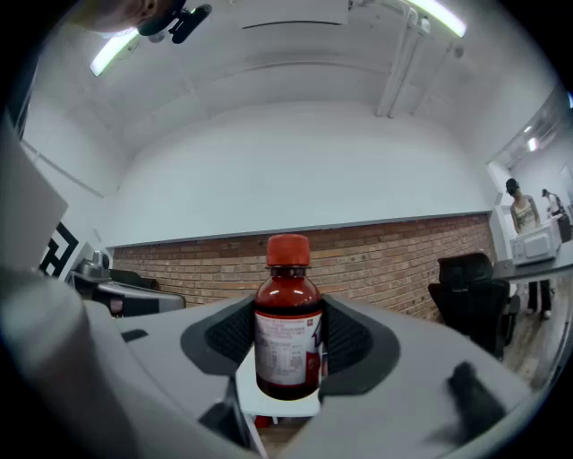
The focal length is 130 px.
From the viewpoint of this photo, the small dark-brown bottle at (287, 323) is 0.079 m away.
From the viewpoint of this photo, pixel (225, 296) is 0.872 m away.
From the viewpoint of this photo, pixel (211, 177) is 1.032 m away.
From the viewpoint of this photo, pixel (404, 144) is 1.059 m away.
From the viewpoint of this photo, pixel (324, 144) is 1.069 m away.
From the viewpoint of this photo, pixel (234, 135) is 1.199 m away.
